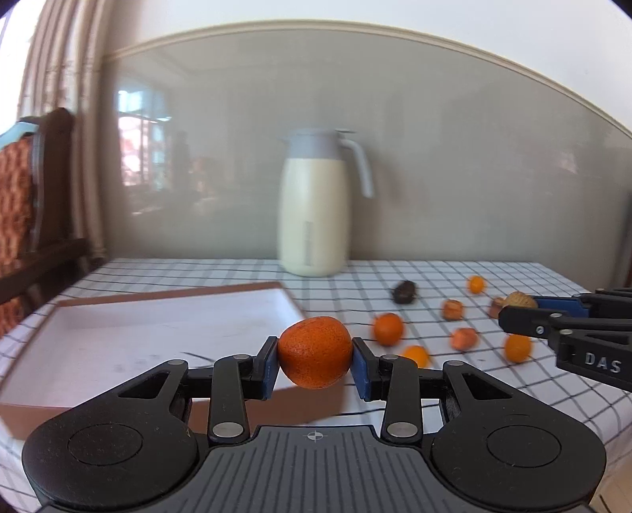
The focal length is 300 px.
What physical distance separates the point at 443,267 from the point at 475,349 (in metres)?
0.327

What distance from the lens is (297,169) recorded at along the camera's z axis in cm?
51.0

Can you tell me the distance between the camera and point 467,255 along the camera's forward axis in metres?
0.697

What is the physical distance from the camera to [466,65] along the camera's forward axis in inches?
22.22

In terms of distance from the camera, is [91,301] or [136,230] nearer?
[91,301]

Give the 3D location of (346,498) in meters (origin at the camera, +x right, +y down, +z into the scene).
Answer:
(0.005, 0.042, 0.039)

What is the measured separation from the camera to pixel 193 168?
618 millimetres

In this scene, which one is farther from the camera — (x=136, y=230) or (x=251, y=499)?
(x=136, y=230)

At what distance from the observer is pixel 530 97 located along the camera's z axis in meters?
0.583

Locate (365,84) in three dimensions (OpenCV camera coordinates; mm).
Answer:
(111, -387, 581)

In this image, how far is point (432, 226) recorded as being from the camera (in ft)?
2.216

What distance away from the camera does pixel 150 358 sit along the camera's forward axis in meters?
0.281

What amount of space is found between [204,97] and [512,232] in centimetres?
84.7

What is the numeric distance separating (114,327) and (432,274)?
1.875 ft

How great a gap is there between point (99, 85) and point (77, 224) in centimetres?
37.4

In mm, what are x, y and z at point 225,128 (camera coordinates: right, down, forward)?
(-199, -287, 598)

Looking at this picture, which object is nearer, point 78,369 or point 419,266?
point 78,369

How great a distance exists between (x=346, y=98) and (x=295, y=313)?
1.625 ft

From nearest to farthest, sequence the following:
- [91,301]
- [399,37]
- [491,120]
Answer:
[91,301] → [399,37] → [491,120]

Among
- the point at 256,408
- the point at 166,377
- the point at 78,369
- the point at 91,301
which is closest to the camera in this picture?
the point at 166,377

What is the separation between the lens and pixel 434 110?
60.0cm

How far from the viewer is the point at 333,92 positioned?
585 mm

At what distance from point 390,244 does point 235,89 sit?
0.506 m
